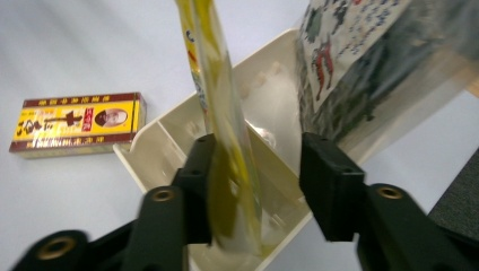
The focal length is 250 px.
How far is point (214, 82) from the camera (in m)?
0.098
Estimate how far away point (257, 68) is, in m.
0.274
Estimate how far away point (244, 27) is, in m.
0.341
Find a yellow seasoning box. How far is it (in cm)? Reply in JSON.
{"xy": [67, 125], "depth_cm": 24.7}
